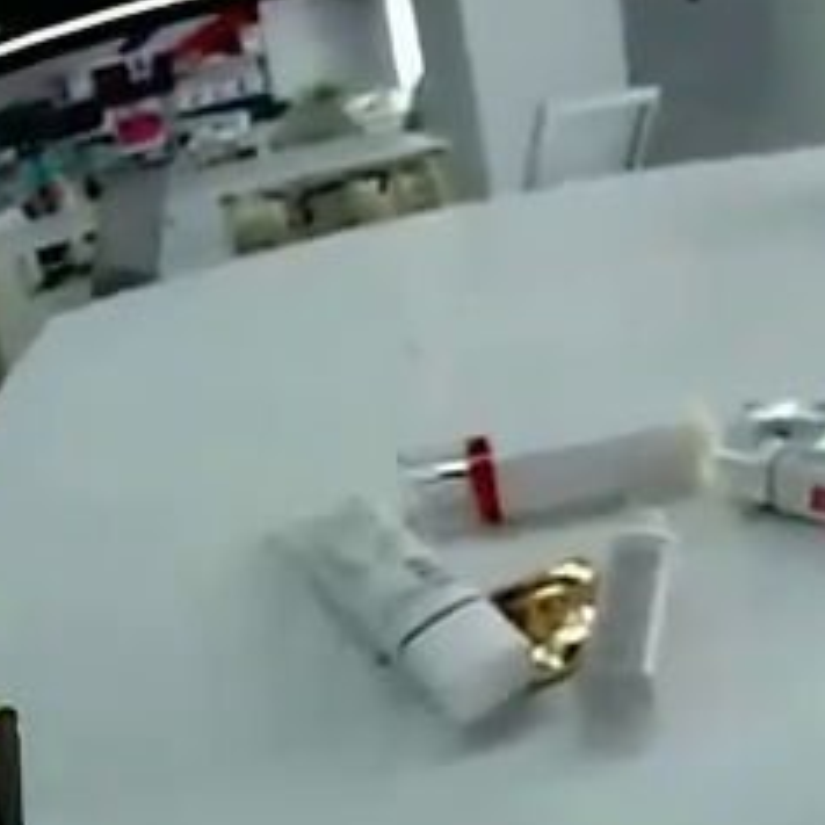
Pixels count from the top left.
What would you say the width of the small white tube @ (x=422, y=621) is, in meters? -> about 0.046 meters
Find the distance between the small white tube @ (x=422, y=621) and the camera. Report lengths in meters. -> about 0.274 meters
